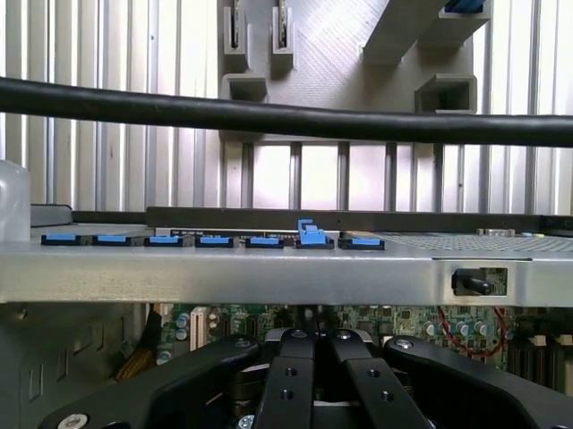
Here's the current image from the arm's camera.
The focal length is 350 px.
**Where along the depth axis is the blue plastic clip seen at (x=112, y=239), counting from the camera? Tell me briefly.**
Somewhere near 137 mm.

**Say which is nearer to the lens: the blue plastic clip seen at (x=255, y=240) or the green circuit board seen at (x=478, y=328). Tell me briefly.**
The blue plastic clip is the nearer one.

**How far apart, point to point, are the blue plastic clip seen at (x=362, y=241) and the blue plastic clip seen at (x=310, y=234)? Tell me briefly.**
The distance is about 22 mm.

